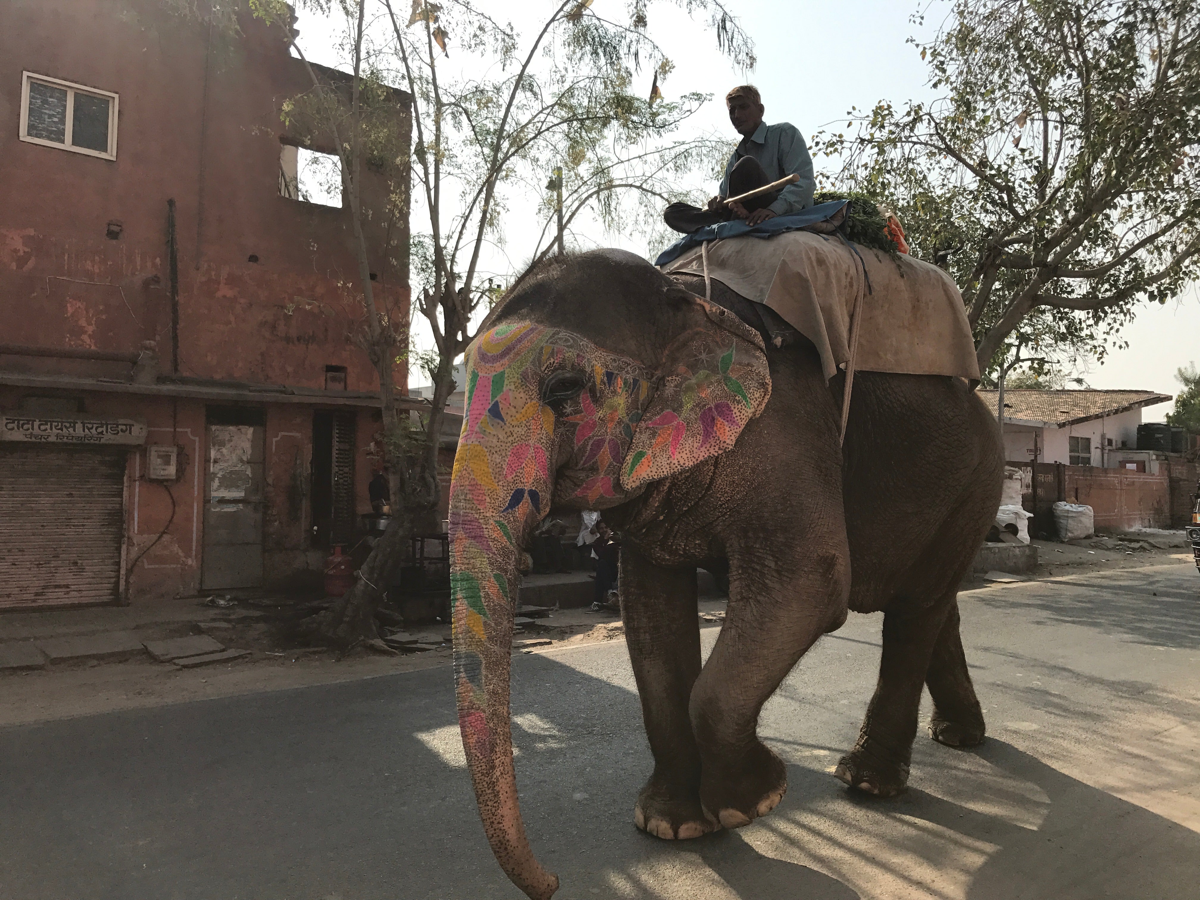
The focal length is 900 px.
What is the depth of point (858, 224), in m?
3.834
